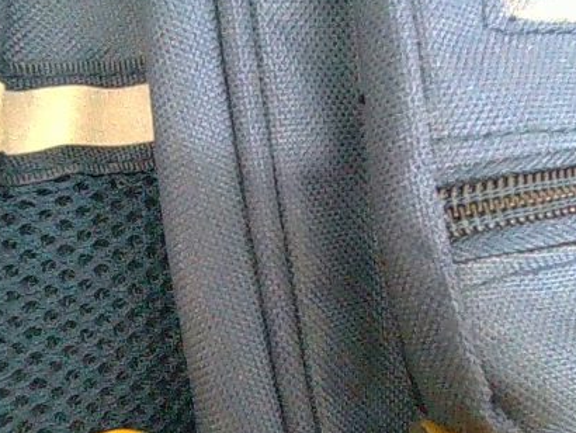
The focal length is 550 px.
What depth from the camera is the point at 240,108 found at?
80 mm

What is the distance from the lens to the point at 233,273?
0.264ft

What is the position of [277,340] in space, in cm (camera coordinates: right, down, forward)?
(-0.2, 1.9, 8.3)

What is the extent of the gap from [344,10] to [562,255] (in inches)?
1.99

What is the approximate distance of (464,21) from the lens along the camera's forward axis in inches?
3.24

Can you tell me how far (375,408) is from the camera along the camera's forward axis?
8.7cm

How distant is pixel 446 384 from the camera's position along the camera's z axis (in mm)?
77

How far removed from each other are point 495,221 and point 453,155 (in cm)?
1.4

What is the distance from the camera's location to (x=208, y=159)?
0.259 ft

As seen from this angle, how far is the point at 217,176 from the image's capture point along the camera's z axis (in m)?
0.079

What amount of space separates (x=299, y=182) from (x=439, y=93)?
23mm

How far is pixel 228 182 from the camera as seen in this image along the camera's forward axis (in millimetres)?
80

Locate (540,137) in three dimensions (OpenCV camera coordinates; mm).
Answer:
(38, -12, 85)

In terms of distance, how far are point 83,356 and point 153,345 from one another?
0.046ft

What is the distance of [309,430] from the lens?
0.275ft

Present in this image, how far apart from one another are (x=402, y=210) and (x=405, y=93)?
0.052 ft

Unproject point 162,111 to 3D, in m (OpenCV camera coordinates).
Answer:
(-0.018, -0.015, 0.080)

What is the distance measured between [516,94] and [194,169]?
0.162ft
